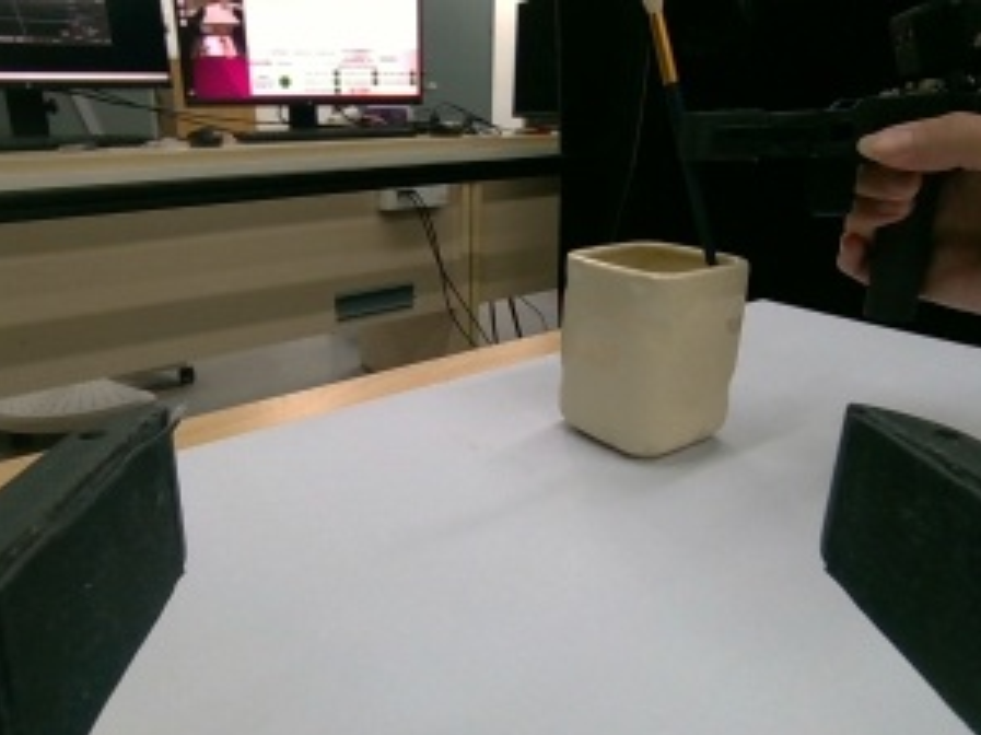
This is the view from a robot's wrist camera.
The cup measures ten centimetres across.
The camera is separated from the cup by thirty-six centimetres.
